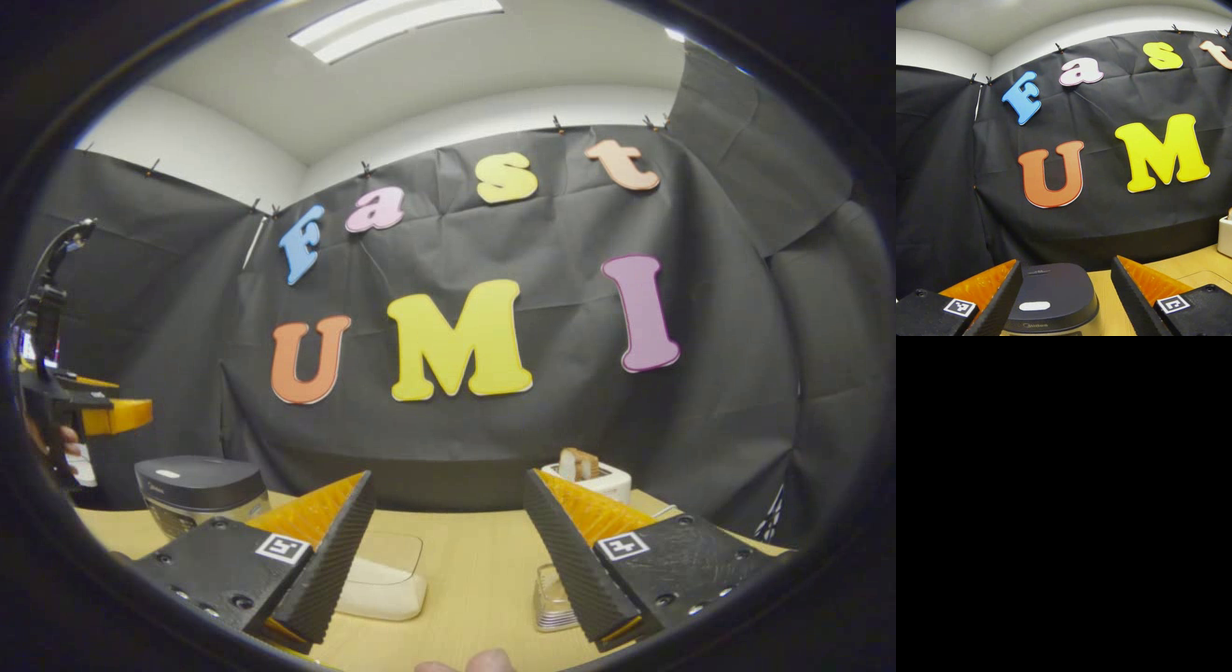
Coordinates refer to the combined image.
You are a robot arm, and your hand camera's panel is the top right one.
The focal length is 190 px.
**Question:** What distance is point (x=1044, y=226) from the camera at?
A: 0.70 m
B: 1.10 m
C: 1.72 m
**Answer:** A

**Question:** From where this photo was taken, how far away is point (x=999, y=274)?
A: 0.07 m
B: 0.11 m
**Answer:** B

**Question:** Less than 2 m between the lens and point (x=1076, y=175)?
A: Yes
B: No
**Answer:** A

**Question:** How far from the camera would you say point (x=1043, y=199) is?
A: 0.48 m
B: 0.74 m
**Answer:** B

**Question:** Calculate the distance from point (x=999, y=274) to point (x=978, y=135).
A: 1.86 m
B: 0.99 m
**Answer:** B

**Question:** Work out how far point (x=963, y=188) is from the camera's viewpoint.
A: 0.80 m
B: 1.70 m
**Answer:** A

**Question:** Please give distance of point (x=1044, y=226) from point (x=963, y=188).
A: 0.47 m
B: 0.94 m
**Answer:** A

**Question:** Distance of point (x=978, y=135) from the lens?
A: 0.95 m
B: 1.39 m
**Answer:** A

